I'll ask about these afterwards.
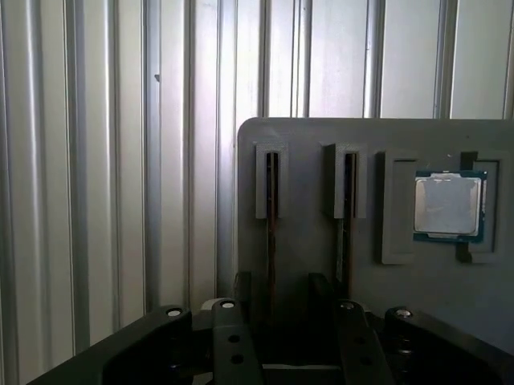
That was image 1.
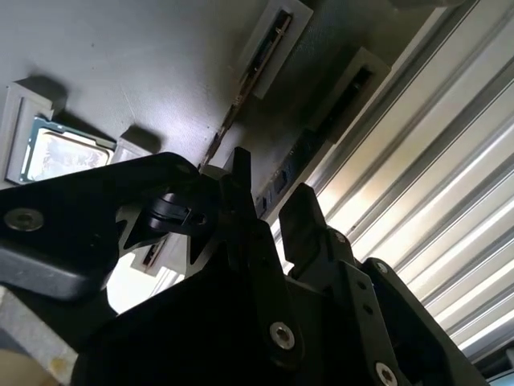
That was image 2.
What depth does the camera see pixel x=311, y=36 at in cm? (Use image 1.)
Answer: Roughly 16.7 centimeters from the viewpoint.
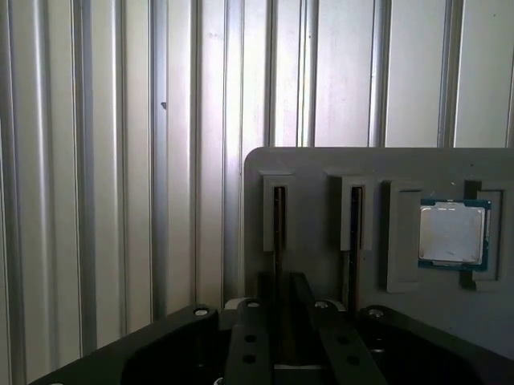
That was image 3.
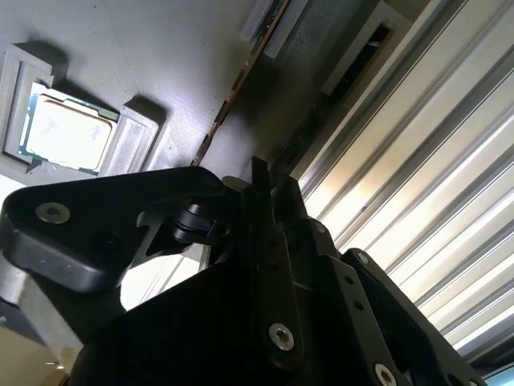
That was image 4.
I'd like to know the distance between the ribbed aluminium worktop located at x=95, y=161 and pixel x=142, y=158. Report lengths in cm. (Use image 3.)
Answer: roughly 2.6 centimeters
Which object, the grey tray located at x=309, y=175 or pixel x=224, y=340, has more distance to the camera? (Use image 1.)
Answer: the grey tray located at x=309, y=175
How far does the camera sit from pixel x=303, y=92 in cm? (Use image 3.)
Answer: It's roughly 17.0 centimeters from the lens.
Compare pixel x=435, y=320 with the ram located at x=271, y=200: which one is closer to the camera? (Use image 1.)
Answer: Going with pixel x=435, y=320.
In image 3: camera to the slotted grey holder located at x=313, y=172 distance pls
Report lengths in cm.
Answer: 16.4 centimeters.
